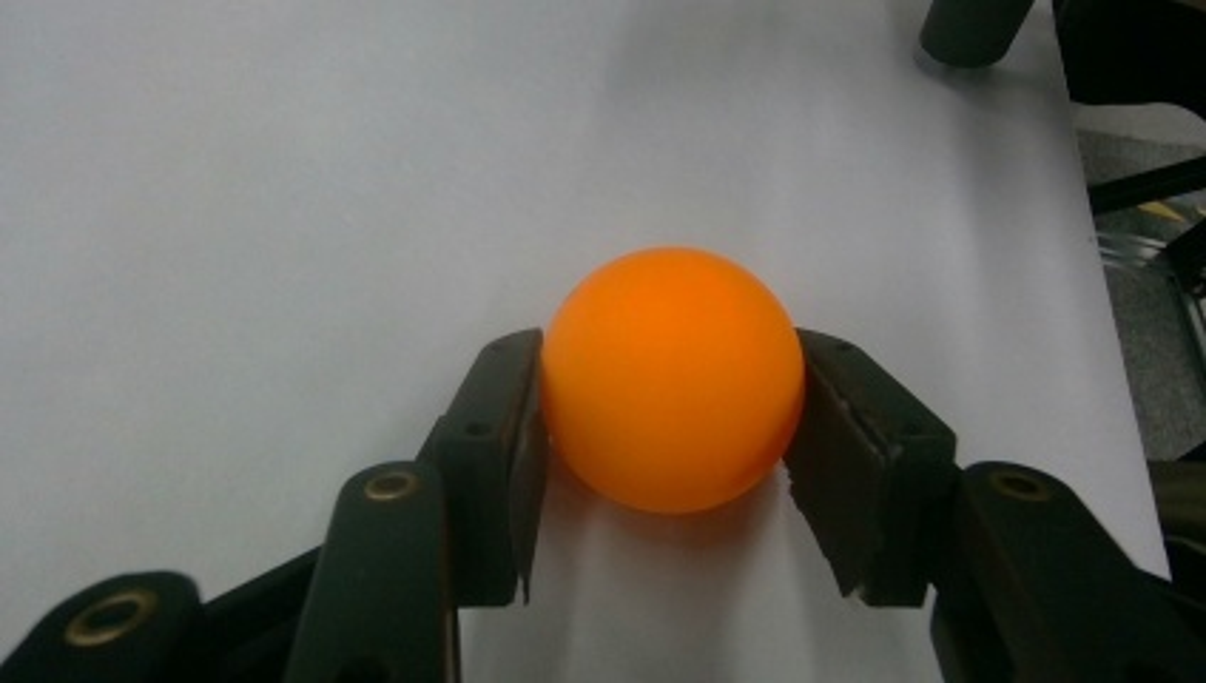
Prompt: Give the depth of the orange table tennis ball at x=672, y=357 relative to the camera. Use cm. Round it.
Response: ~7 cm.

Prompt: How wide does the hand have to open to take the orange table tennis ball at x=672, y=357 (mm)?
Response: ~34 mm.

